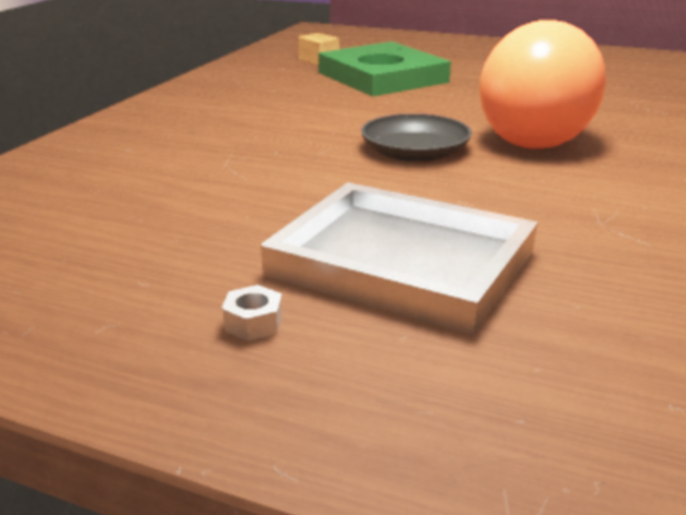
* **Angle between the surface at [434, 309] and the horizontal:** 90 deg
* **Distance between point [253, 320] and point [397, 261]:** 7.1 cm
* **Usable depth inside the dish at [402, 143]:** 0.8 cm
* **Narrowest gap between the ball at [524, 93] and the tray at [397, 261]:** 9.8 cm
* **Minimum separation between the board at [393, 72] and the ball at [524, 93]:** 9.9 cm
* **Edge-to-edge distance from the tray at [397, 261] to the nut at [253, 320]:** 2.2 cm
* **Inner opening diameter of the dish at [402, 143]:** 5.9 cm
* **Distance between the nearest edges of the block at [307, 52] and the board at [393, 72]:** 1.9 cm
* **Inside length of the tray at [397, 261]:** 7.8 cm
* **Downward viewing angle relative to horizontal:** 28 deg
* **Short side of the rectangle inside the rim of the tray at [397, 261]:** 6.1 cm
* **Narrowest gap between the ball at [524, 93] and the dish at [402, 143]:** 1.0 cm
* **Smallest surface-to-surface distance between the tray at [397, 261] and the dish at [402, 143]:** 6.1 cm
